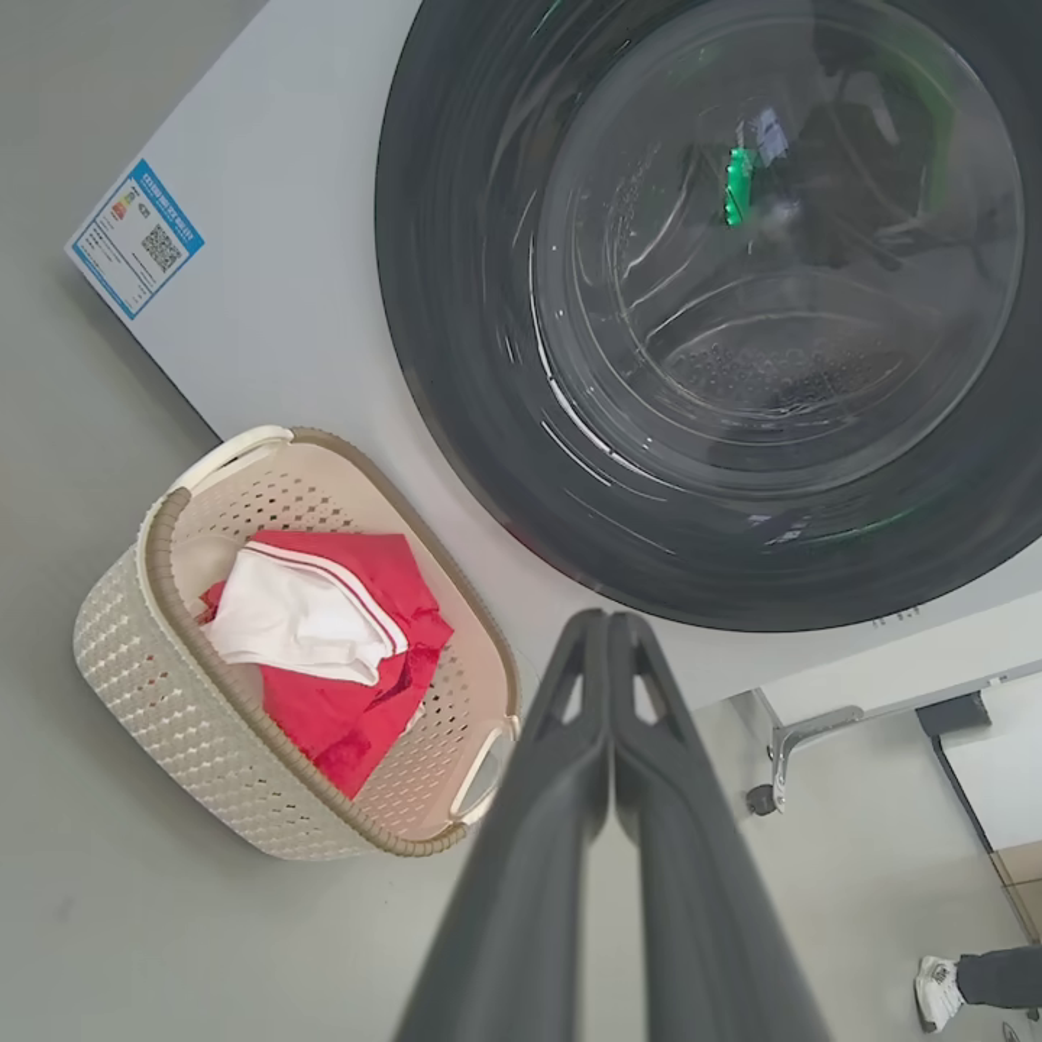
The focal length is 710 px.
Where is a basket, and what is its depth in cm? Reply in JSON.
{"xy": [288, 479], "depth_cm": 50.8}
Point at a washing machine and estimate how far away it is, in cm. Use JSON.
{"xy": [822, 313], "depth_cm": 46.4}
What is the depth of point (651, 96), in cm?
41.8
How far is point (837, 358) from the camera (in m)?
0.470
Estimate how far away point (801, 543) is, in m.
0.476
